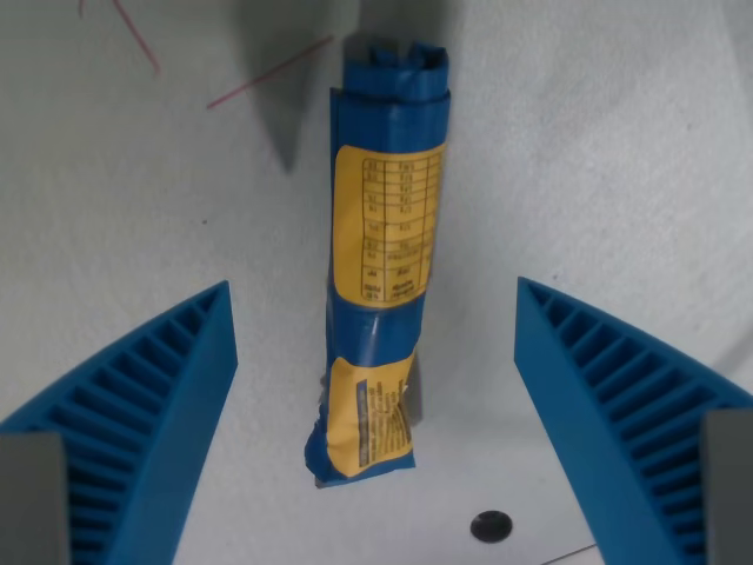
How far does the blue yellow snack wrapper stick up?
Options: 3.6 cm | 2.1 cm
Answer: 3.6 cm
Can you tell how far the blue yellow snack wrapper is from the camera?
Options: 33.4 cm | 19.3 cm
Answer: 19.3 cm
